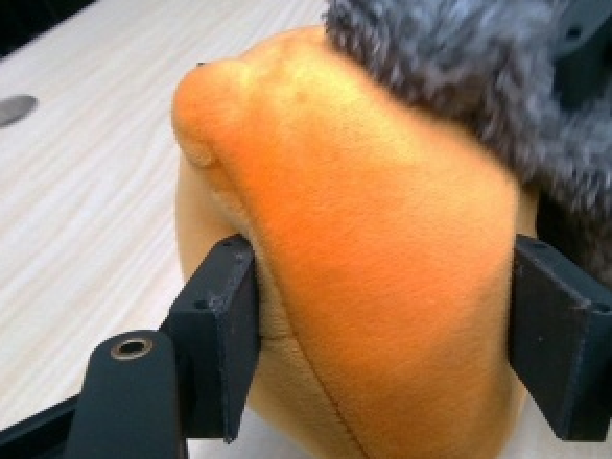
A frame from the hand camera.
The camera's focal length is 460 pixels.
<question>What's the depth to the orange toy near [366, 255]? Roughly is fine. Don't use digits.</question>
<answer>Three inches.</answer>
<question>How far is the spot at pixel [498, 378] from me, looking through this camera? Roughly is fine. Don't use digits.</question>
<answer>Three inches.</answer>
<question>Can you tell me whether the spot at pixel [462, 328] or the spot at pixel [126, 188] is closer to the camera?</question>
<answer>The spot at pixel [462, 328].</answer>
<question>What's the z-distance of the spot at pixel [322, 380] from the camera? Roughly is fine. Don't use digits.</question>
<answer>Three inches.</answer>
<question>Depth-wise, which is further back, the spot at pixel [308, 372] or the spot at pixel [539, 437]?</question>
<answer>The spot at pixel [539, 437].</answer>
